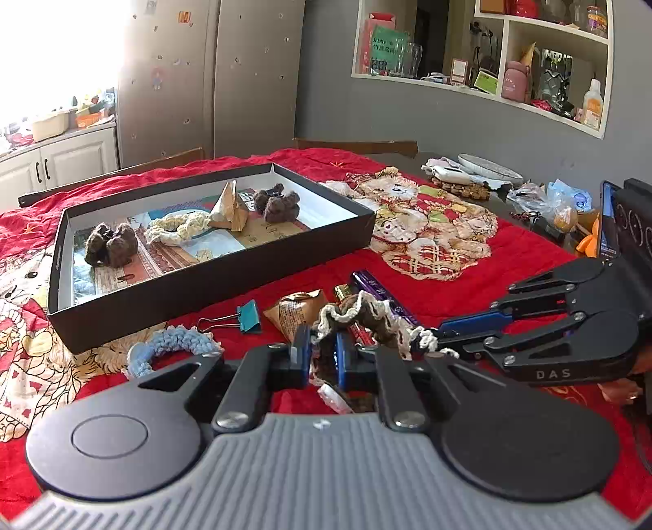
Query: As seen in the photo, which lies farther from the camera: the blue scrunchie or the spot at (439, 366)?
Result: The blue scrunchie.
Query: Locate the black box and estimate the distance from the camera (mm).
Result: (212, 285), 229 millimeters
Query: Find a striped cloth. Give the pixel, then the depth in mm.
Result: No striped cloth visible.
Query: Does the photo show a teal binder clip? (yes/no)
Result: Yes.
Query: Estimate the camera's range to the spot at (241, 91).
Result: 1272 millimeters.
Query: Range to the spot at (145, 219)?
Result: 333 millimeters.
